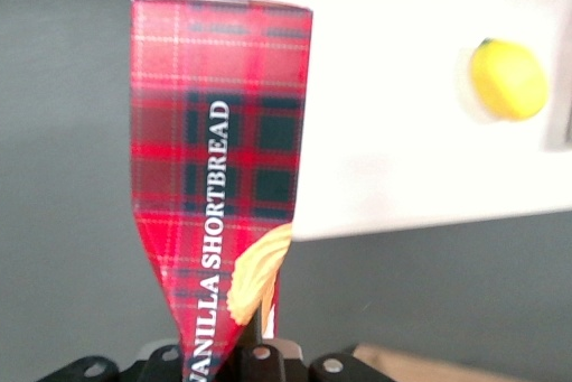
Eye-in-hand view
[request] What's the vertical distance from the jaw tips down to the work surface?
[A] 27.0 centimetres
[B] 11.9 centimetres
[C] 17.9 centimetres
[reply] [A]
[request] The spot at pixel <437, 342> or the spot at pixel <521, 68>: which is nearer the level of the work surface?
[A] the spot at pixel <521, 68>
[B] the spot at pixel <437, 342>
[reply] [B]
